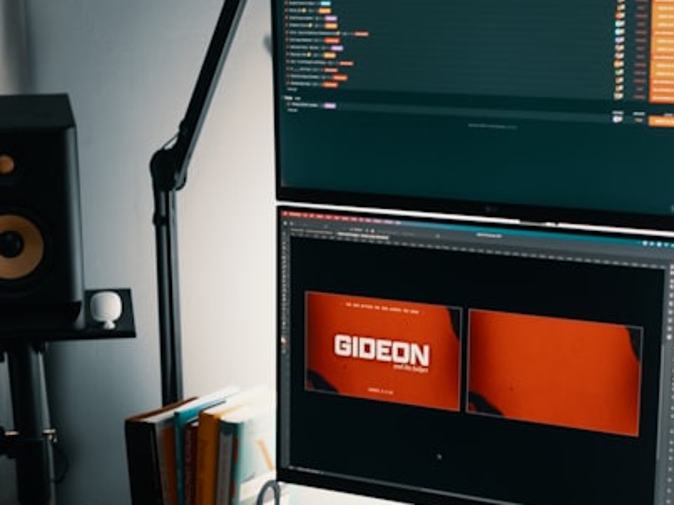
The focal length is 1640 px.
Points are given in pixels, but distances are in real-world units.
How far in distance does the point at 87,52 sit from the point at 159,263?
1.61ft

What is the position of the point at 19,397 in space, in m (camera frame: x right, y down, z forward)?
(-0.42, 0.19, 2.20)

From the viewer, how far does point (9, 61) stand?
2553 millimetres

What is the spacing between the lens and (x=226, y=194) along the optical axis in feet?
7.83

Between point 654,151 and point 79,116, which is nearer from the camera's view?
point 654,151

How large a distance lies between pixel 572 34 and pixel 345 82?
0.30 meters

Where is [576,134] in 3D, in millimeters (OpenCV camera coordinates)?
(267, -131, 1832)

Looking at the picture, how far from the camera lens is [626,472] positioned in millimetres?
1824

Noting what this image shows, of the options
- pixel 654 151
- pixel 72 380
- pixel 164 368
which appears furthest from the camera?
pixel 72 380

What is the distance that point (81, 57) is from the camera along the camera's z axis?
252 cm

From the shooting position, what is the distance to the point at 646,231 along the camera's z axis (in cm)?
178

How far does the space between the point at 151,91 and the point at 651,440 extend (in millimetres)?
1008

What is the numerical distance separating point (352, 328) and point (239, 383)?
49cm

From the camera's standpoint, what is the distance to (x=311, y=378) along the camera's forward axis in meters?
2.03

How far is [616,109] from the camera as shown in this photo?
180cm

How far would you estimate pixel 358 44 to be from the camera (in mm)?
1968

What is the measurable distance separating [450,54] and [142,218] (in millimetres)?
734

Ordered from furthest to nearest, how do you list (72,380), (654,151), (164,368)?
(72,380)
(164,368)
(654,151)

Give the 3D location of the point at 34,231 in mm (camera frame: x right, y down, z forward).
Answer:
(-393, -26, 2152)

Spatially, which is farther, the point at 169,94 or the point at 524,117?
the point at 169,94

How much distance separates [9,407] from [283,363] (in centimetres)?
72

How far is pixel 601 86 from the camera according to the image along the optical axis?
1.81 m
